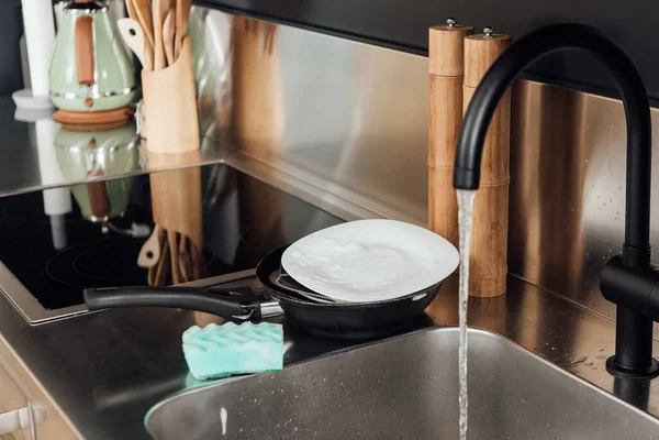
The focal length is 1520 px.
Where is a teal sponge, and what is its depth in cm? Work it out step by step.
Location: (233, 349)
Opposite edges: (183, 352), (282, 345)
Span in pixels = sqrt((282 - 183)^2 + (352 - 345)^2) = 99 px
True span ≈ 10.9 cm
Depth = focal length * true span / span in pixels = 1520 * 10.9 / 99 = 167.4 cm
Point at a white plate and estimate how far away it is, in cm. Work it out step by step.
Location: (369, 260)
Opposite edges: (281, 262), (457, 257)
Span in pixels = sqrt((457 - 281)^2 + (262 - 257)^2) = 176 px
True span ≈ 21.3 cm
Depth = focal length * true span / span in pixels = 1520 * 21.3 / 176 = 184.0 cm
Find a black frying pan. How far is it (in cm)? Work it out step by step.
Location: (286, 299)
Opposite edges: (85, 293), (421, 312)
Span in pixels = sqrt((421 - 85)^2 + (312 - 293)^2) = 337 px
True span ≈ 38.6 cm
Depth = focal length * true span / span in pixels = 1520 * 38.6 / 337 = 174.1 cm
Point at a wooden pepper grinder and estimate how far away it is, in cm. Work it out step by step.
Location: (490, 173)
Opposite edges: (488, 28), (492, 296)
Span in pixels = sqrt((492 - 488)^2 + (296 - 28)^2) = 268 px
True span ≈ 31.9 cm
Depth = focal length * true span / span in pixels = 1520 * 31.9 / 268 = 180.9 cm
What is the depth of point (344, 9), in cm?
218.9
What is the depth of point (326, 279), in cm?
180.1
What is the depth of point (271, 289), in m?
1.770
